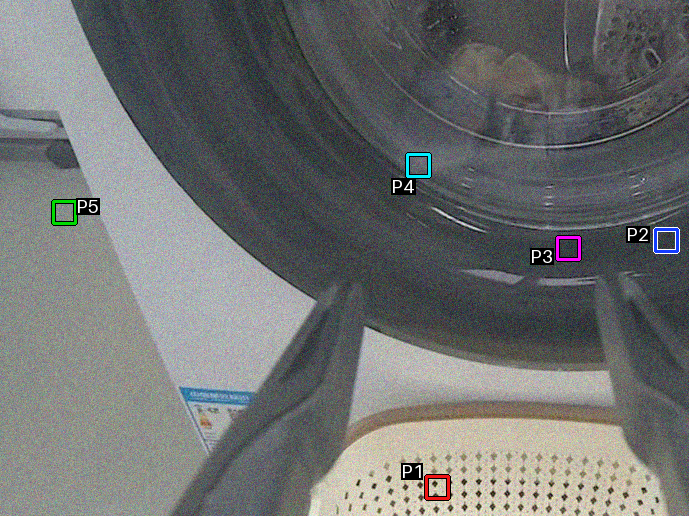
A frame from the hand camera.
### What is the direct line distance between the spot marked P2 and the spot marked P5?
about 948 mm

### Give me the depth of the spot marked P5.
about 1038 mm

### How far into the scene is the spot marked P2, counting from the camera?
about 328 mm

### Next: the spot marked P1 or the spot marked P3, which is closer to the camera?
the spot marked P3

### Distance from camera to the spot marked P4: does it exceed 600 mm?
no

